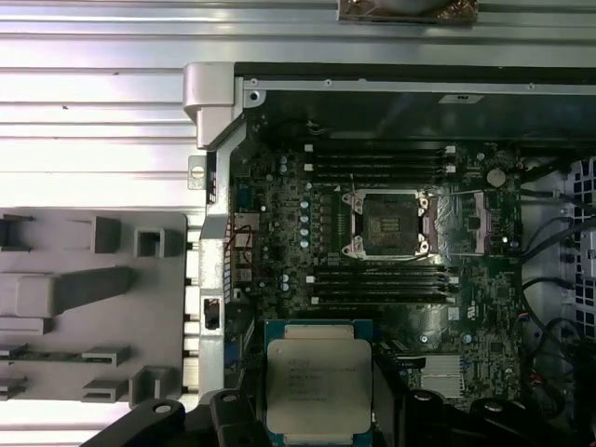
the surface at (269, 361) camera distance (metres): 0.145
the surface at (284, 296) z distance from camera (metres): 0.390
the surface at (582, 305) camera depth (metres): 0.390
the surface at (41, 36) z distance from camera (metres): 0.416
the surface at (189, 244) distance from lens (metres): 0.412
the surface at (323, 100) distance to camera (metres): 0.272
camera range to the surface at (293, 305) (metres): 0.390
